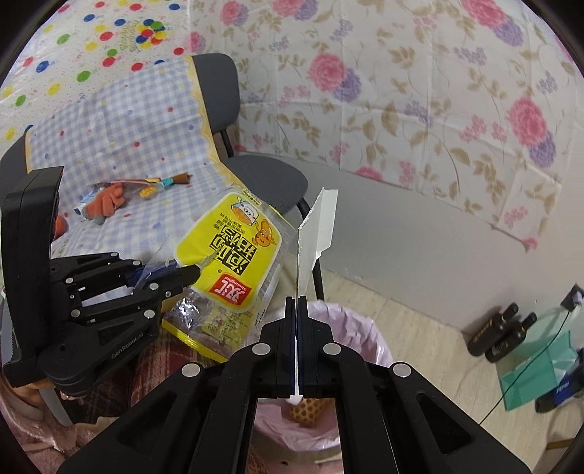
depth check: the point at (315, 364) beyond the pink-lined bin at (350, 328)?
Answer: no
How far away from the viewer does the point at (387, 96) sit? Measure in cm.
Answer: around 39.5 cm
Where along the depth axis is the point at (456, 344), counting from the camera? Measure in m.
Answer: around 0.568 m
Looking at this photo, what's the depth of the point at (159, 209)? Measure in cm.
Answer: around 35.2 cm
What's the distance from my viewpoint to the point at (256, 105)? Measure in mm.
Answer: around 620 mm
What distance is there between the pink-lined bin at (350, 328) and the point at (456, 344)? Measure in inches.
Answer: around 20.2 in
